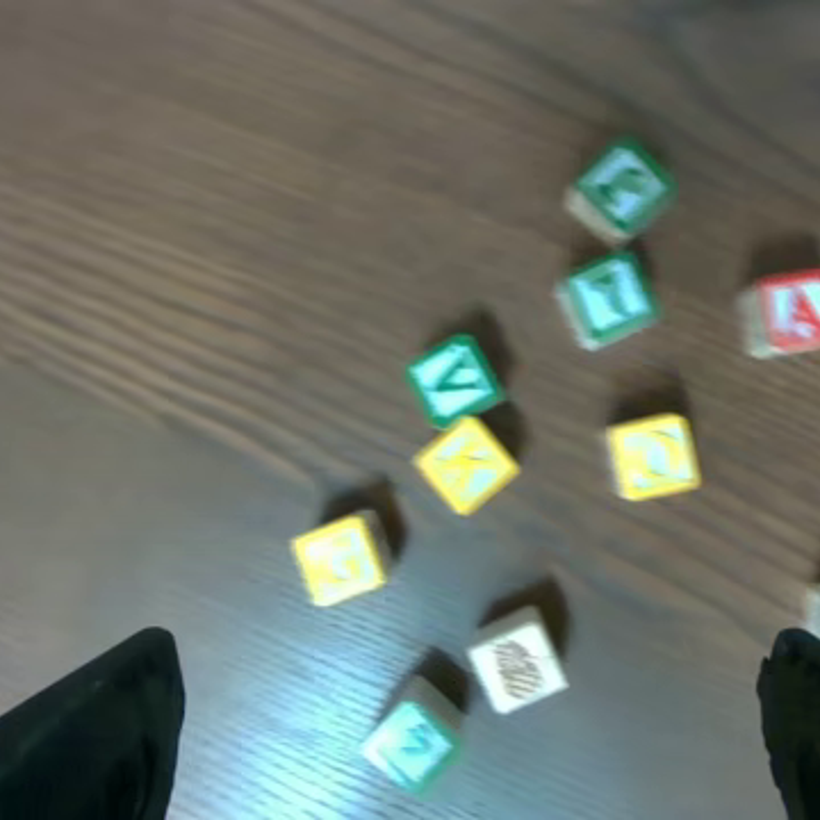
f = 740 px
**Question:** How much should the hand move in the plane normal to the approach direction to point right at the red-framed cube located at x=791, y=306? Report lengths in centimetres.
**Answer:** right: 13.1, down: 2.1

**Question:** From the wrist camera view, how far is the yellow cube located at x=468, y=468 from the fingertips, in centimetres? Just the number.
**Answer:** 20.7

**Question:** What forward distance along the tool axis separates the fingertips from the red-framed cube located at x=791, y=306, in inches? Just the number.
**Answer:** 8.4

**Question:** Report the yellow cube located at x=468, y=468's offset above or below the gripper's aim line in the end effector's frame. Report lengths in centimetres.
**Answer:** down: 8.2

